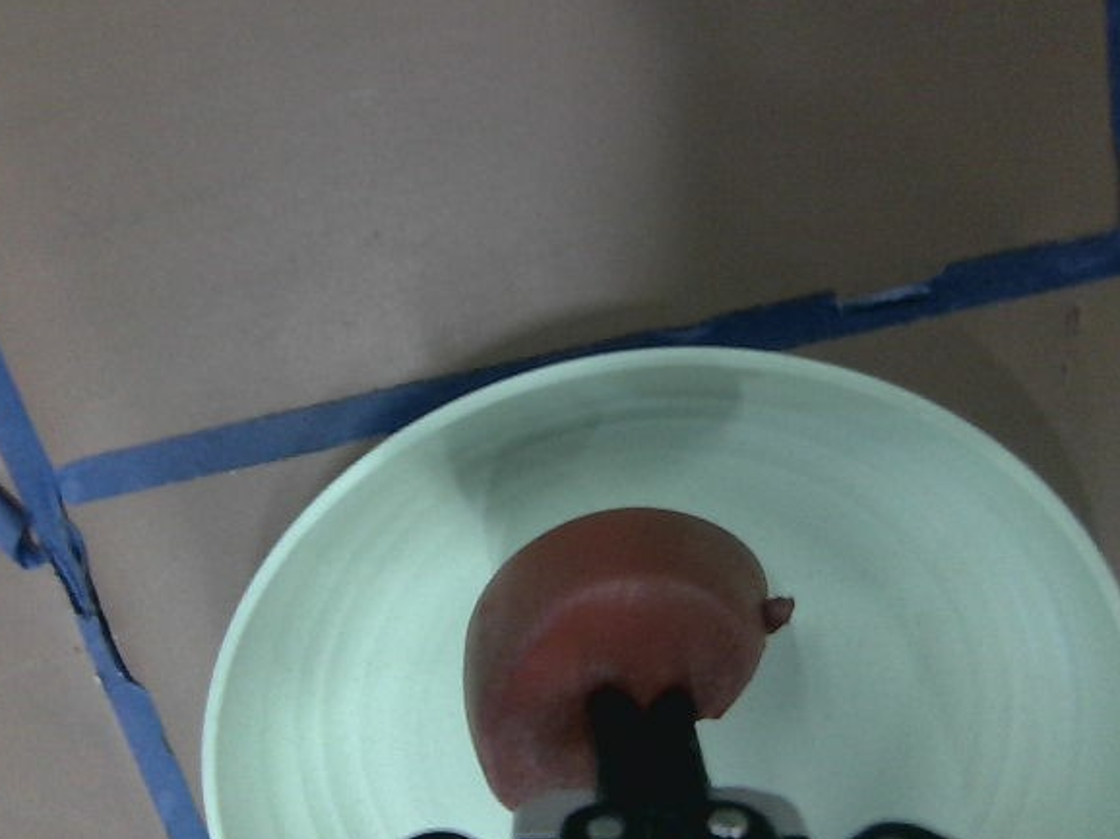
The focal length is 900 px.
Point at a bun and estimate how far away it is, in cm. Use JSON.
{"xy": [603, 613], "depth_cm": 15.2}
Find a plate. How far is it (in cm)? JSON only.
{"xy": [950, 545], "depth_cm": 19.0}
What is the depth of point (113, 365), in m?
0.191
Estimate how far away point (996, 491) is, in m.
0.177
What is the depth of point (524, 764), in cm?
15.6
